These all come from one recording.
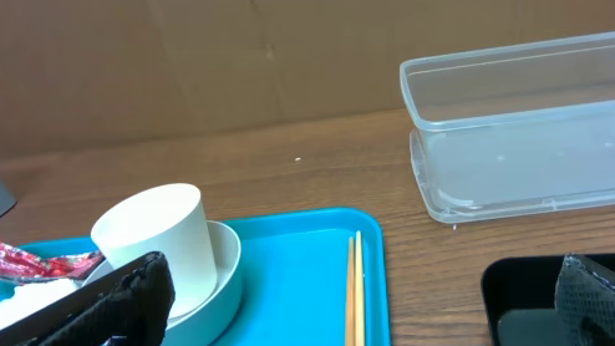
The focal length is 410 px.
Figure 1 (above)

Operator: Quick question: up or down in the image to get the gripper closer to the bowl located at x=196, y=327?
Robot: Down.
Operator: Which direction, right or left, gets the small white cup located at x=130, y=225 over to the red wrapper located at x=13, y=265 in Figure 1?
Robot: Left.
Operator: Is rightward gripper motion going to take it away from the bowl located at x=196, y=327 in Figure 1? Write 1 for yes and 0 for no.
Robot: 1
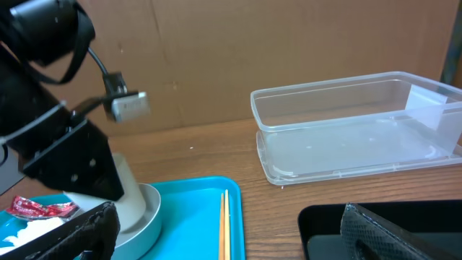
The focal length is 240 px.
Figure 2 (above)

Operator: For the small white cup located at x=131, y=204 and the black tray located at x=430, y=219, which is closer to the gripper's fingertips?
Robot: The small white cup.
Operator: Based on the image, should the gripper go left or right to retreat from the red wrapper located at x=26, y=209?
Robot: Right.
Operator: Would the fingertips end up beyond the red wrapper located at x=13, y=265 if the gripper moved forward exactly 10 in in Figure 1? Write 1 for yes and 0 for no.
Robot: 1
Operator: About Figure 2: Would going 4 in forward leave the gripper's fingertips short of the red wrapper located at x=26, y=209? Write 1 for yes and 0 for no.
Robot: 1
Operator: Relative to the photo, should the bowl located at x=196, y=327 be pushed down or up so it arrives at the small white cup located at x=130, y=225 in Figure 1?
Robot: Up.
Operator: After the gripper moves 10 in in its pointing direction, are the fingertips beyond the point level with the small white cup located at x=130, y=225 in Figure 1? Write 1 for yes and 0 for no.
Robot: 1
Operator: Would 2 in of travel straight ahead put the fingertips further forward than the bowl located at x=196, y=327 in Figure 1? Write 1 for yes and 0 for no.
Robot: 0
